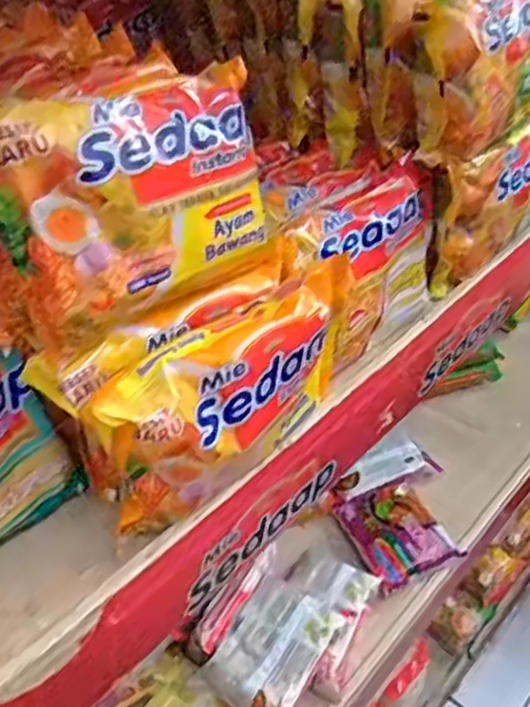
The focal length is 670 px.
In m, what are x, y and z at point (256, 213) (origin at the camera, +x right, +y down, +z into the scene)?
(-0.004, -0.070, 0.338)

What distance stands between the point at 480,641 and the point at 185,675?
629 millimetres

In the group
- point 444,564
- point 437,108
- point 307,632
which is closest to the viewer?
point 437,108

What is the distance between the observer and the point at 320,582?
71.0 cm

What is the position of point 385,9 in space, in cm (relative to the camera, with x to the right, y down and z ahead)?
(7.3, -21.0, 40.9)

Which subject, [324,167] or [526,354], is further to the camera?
[526,354]

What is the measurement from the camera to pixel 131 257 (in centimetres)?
29.5

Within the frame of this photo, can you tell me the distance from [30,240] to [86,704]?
0.227m

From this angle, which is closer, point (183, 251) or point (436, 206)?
point (183, 251)

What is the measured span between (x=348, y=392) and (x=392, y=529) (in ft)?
1.345

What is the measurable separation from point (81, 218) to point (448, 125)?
241mm

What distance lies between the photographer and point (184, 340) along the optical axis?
30.3 centimetres

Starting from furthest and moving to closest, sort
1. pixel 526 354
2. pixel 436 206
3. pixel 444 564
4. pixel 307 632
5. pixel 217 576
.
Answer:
pixel 526 354, pixel 444 564, pixel 307 632, pixel 436 206, pixel 217 576

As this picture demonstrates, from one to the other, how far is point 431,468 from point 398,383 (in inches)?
17.46

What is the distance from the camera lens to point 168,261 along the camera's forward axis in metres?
0.302

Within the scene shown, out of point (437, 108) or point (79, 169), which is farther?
point (437, 108)

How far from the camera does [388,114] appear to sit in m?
0.433

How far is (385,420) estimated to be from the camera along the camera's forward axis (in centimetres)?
45.0

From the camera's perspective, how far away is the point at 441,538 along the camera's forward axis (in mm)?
748

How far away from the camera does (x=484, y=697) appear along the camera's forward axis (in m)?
1.156

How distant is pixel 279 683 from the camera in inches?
24.28

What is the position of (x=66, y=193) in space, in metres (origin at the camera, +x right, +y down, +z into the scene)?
(-0.080, -0.064, 0.274)

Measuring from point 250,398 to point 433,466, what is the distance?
60.1cm
